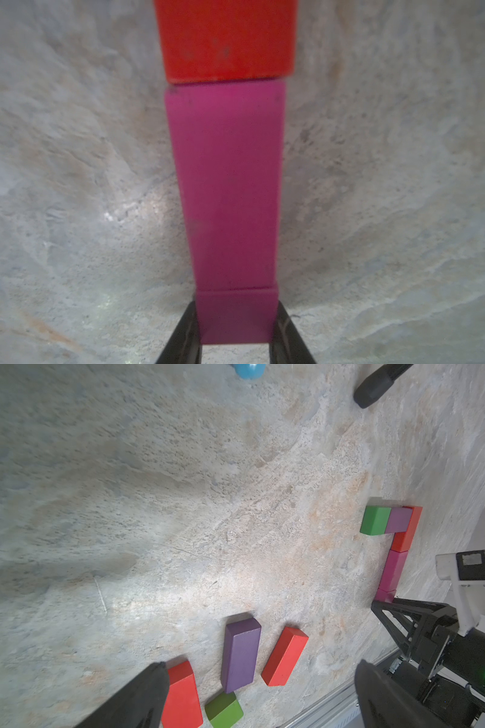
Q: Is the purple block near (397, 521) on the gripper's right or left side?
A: right
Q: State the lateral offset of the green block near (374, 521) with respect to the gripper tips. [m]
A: right: 0.126
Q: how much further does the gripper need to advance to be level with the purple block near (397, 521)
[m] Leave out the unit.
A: 0.183
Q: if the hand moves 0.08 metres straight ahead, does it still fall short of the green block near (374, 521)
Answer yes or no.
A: yes
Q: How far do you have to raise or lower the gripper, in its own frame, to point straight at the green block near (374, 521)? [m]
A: up: 0.017
